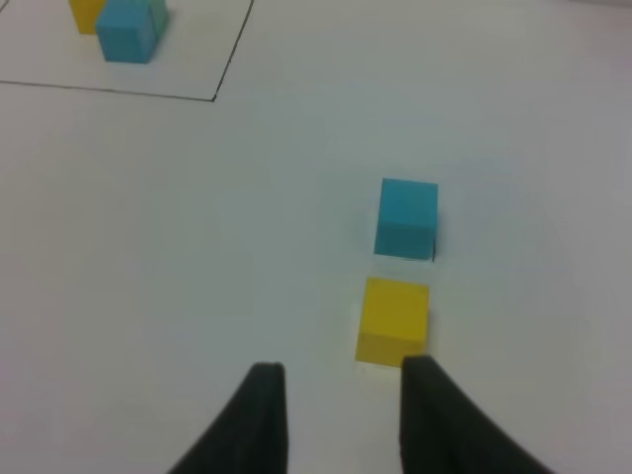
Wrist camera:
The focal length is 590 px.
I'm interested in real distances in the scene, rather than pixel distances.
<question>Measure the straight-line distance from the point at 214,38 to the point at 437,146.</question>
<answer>268 mm.</answer>
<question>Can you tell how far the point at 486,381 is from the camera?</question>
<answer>376 mm.</answer>
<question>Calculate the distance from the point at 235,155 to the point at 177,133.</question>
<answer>61 mm.</answer>
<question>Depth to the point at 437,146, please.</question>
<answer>513 mm.</answer>
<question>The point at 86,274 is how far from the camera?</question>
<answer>433 mm.</answer>
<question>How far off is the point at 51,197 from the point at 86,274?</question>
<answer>89 mm.</answer>
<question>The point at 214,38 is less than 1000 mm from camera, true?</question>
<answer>Yes.</answer>
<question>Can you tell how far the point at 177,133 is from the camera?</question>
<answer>530 mm.</answer>
